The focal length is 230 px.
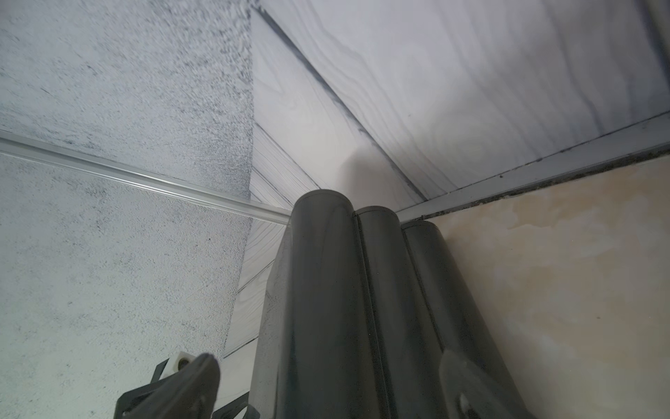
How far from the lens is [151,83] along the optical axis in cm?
23.8

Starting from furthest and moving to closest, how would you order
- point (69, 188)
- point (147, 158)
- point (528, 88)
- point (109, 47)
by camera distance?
point (69, 188) → point (147, 158) → point (109, 47) → point (528, 88)

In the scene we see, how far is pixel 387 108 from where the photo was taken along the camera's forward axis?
178mm

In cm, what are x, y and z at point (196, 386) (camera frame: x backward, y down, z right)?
(-7.8, 5.1, -4.5)

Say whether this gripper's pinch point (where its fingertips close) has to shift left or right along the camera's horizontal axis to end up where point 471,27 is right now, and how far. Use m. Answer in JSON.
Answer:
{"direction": "right", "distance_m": 0.069}

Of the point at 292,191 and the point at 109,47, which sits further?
the point at 292,191

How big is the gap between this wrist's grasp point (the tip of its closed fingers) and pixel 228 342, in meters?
0.52

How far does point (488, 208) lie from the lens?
0.789ft

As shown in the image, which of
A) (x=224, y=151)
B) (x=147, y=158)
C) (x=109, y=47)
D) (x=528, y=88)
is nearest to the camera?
(x=528, y=88)

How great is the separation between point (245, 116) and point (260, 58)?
0.280ft

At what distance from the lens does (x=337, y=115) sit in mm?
203

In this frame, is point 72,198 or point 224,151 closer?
point 224,151

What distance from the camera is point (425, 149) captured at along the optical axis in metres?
0.21

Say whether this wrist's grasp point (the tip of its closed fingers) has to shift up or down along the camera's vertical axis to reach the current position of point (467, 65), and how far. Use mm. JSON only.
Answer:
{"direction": "up", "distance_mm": 133}

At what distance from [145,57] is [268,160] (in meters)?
0.16

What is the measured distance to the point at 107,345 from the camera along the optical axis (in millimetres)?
448

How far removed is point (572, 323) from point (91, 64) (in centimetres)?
45.9

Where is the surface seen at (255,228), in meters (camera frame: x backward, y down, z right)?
(-0.548, 0.014, -0.174)

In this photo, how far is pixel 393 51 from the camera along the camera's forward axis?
137 mm

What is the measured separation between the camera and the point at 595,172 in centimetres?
17.0

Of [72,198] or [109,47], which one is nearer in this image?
[109,47]

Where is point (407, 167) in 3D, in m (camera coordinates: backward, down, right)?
(-0.242, -0.052, 0.079)

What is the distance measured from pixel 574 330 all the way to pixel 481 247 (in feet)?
0.30

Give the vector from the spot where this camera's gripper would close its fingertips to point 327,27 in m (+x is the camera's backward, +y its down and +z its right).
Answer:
(-0.043, -0.158, -0.003)

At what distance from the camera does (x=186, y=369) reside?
82mm

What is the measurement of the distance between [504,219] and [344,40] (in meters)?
0.20

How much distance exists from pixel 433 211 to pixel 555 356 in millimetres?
171
